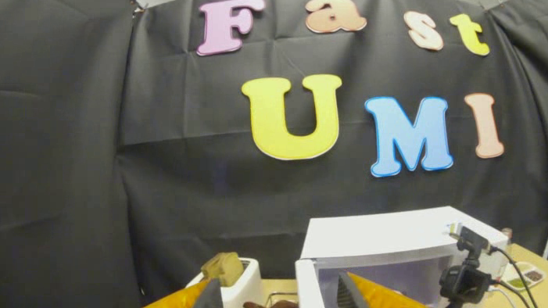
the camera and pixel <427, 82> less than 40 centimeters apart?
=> no
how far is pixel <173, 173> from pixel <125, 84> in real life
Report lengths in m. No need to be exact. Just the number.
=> 0.48
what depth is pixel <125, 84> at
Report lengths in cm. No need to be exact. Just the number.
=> 85
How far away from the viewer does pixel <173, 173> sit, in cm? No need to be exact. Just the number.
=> 81
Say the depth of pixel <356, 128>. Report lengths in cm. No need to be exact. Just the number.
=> 82
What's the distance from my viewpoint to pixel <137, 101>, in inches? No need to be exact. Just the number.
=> 33
